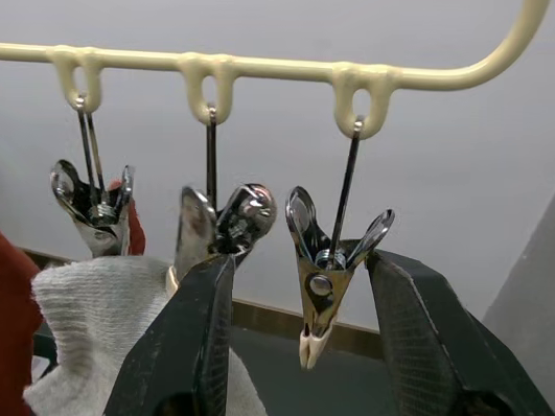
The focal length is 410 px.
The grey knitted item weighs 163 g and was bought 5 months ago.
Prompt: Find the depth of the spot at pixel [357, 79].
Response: 13.6cm.

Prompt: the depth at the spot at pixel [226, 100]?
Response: 15.2cm.

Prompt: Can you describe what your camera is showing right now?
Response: My dark gripper fingers are around a metal clip hanging from a cream-coloured rail, with two more clips and some grey and red fabric to the left.

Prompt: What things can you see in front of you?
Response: Cream rail, metal clips, grey knitted fabric, red fabric, gripper fingers.

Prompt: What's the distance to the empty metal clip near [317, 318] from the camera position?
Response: 14.6cm.

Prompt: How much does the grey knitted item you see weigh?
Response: The grey knitted item weighs 163 g.

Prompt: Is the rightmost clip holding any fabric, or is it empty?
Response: The rightmost clip is empty.

